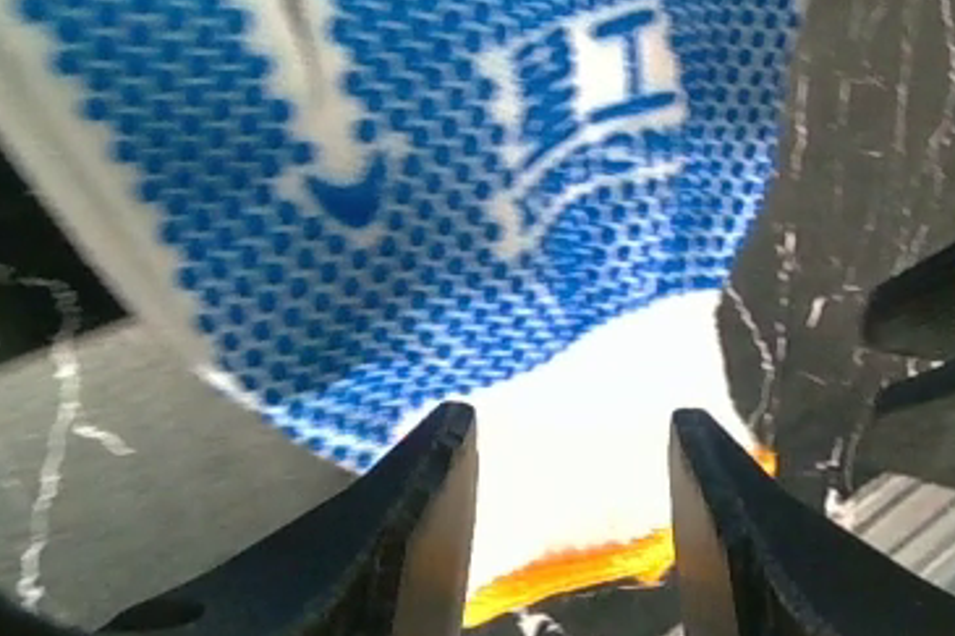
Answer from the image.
* **side offset the blue-dotted glove:** 2.7 centimetres to the left
* **gripper advance to level with the blue-dotted glove:** 3.4 centimetres
